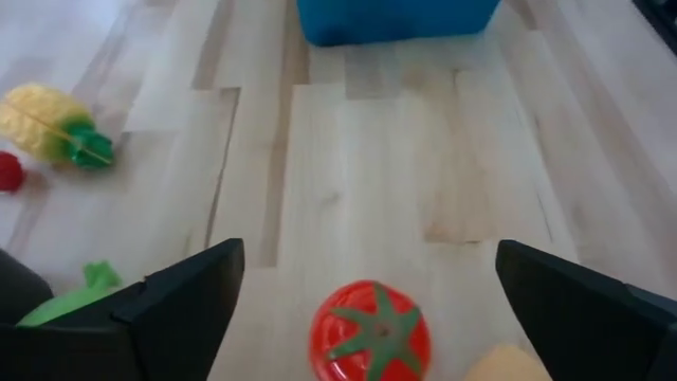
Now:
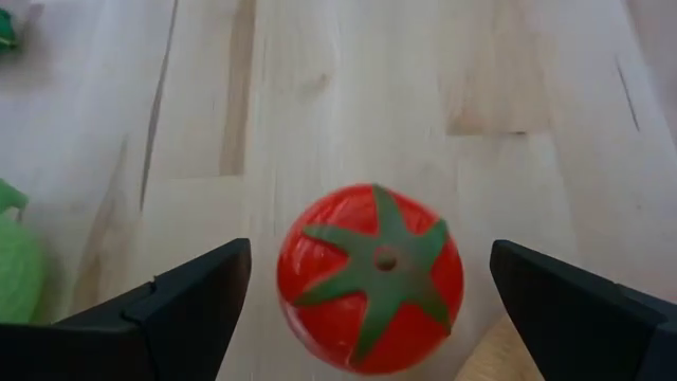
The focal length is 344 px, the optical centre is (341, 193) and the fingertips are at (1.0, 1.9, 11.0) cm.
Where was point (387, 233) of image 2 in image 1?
[382, 313]
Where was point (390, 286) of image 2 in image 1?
[384, 347]
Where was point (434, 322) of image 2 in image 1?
[412, 372]
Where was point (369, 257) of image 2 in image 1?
[371, 328]
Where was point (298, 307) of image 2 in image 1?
[325, 360]
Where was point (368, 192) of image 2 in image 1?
[370, 286]
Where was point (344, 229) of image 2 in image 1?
[355, 310]
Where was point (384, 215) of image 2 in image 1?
[380, 301]
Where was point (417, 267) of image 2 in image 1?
[401, 335]
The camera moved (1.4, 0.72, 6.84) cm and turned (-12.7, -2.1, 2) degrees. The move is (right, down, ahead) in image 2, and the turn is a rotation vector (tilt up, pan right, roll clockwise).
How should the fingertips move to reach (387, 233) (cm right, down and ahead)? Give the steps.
In image 1: (382, 313)
Lens distortion: small
Without the rotation = (382, 313) rotated by (12.7, 2.1, -2) degrees = (395, 231)
Shift in x = 395 - 387 = 8 px, too small to triangulate
Depth by eye ≈ 9.9 cm
Right of the camera = (x - centre x) × depth / focal length = (387 - 341) × 9.9 / 344 = 1.3 cm
Down from the camera = (y - centre y) × depth / focal length = (233 - 193) × 9.9 / 344 = 1.2 cm
From the fingertips = (right, down, depth) - fingertips = (1.3, 1.2, 9.9) - (1.0, 1.9, 11.0) = (0.3, -0.7, -1.1) cm
Between the fingers? maybe
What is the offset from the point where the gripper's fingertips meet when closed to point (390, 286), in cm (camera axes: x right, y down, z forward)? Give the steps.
In image 1: (384, 347)
Lens distortion: small, but there's too little parallax to triangulate reliably
Depth by eye ≈ 9.2 cm
Right of the camera = (x - centre x) × depth / focal length = (390 - 341) × 9.2 / 344 = 1.3 cm
Down from the camera = (y - centre y) × depth / focal length = (286 - 193) × 9.2 / 344 = 2.5 cm
From the fingertips = (right, down, depth) - fingertips = (1.3, 2.5, 9.2) - (1.0, 1.9, 11.0) = (0.3, 0.6, -1.8) cm
Between the fingers? yes
